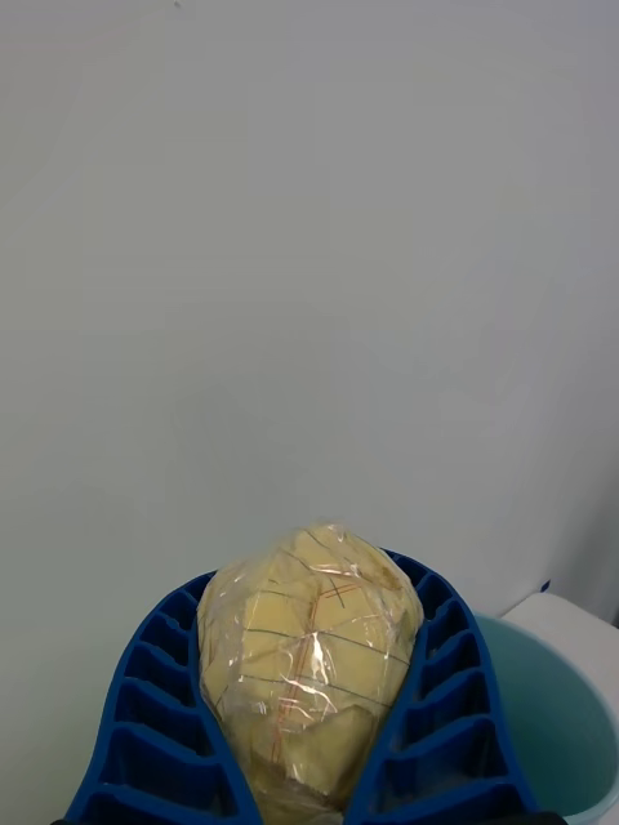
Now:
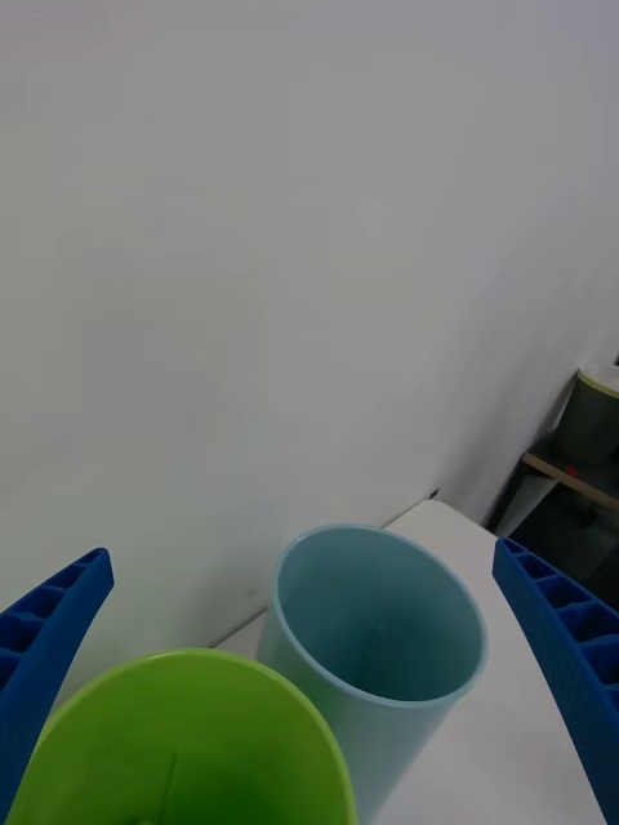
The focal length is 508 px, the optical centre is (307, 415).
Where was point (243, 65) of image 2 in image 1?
[299, 170]
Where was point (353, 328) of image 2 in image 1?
[430, 401]
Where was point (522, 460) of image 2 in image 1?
out of view
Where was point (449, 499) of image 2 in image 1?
[566, 593]
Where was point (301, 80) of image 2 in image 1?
[352, 177]
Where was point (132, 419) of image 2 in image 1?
[213, 495]
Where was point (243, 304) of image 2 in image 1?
[314, 381]
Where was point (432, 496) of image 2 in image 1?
[545, 589]
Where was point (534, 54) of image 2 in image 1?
[580, 132]
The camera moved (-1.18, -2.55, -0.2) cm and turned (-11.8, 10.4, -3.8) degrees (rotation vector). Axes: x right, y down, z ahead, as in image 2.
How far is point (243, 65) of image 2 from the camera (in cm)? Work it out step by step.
In image 1: (299, 170)
Lens distortion: small
Without the rotation = (299, 170) rotated by (11.8, -10.4, 3.8) degrees = (220, 15)
Disparity in y = 15 - 65 = -50 px
Pixels from centre = 15 - 415 = -400 px
Depth = (focal length × move down - pixels from centre × move ahead) / disparity = (508 × (-2.55) - (-400) × (-0.2)) / (-50) = (-1295.4 - 80) / (-50) = -1375.4 / (-50) = 27.5 cm
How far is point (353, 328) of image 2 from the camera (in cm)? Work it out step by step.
In image 1: (430, 401)
Lens distortion: small
Without the rotation = (430, 401) rotated by (11.8, -10.4, 3.8) degrees = (341, 301)
Disparity in y = 301 - 328 = -27 px
Pixels from centre = 301 - 415 = -114 px
Depth = (focal length × move down - pixels from centre × move ahead) / disparity = (508 × (-2.55) - (-114) × (-0.2)) / (-27) = (-1295.4 - 22.8) / (-27) = -1318.2 / (-27) = 48.8 cm
